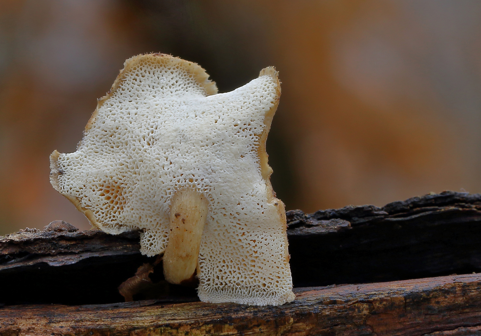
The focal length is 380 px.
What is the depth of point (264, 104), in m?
0.06
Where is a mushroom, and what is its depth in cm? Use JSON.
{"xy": [186, 177], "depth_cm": 6.0}
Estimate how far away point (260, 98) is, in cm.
6.4
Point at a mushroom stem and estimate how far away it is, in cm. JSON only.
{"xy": [185, 235], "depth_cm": 5.9}
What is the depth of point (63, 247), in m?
0.07
